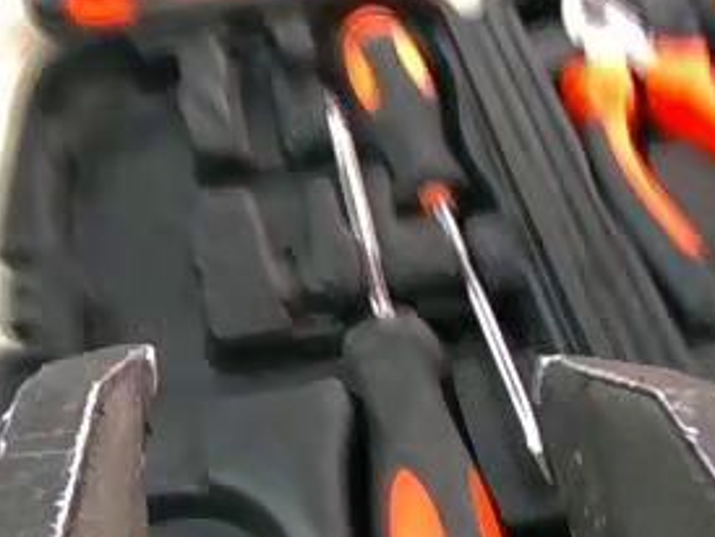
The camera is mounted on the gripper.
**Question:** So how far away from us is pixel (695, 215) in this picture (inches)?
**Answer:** That's 10.9 inches.

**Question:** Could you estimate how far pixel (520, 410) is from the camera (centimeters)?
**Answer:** It's about 23.8 centimeters away.

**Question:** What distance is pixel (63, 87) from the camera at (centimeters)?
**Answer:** About 33.7 centimeters.

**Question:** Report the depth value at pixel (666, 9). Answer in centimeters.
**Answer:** Its depth is about 33.9 centimeters.

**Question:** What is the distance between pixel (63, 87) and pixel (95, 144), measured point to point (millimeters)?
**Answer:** My estimate is 24 millimeters.

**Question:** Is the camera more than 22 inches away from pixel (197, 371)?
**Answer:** no

